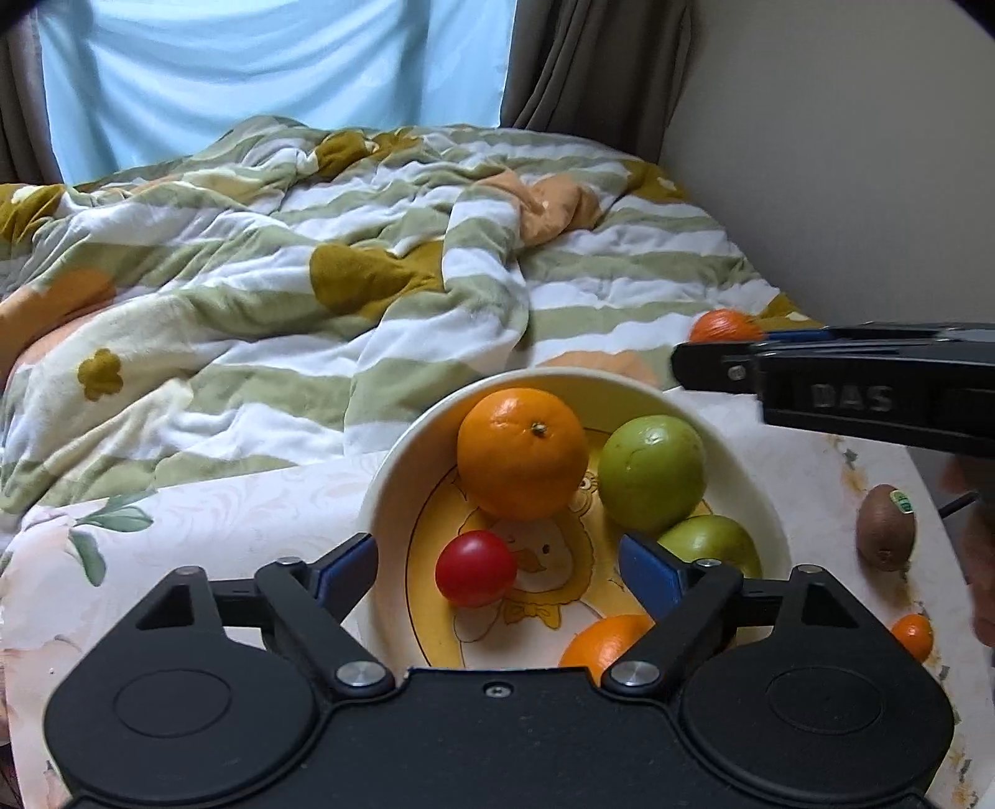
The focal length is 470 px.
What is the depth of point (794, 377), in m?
0.103
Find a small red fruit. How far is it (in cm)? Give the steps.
Pixel: (476, 567)
Endpoints: (446, 599), (504, 541)
Size in pixels = √((504 - 446)² + (599 - 541)²) = 82 px
Physical size ≈ 3.3 cm
Distance = focal length · physical size / size in pixels = 470 · 3.3 / 82 = 18.9 cm
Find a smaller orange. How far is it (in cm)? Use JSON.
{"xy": [602, 641], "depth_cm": 15.0}
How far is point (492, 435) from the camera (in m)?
0.185
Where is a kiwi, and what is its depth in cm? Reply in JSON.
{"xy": [885, 528], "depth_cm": 20.9}
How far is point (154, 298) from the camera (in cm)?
44.6
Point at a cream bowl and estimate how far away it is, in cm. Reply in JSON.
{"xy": [738, 479], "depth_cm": 21.6}
